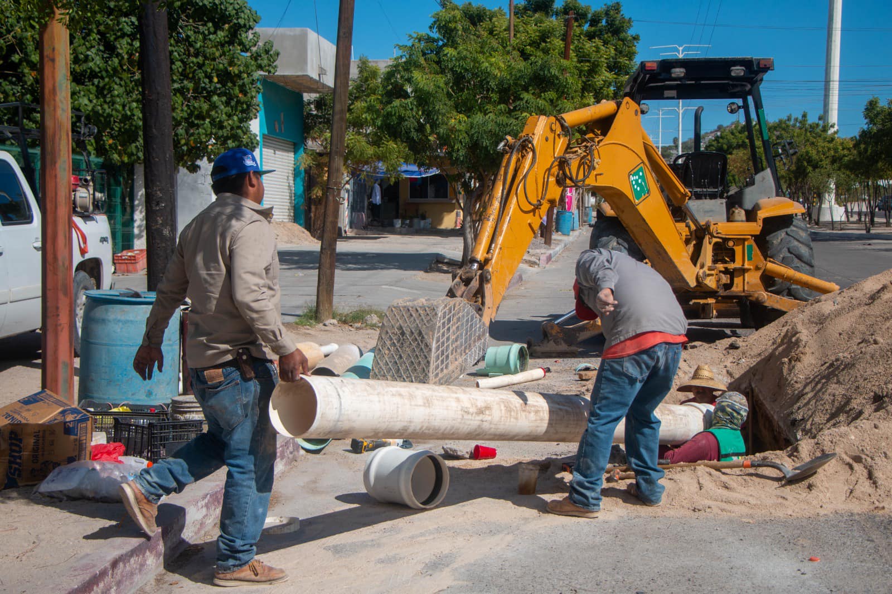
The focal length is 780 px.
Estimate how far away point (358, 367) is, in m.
6.90
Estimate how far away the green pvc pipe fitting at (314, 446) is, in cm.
554.7
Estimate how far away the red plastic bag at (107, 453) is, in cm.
450.4
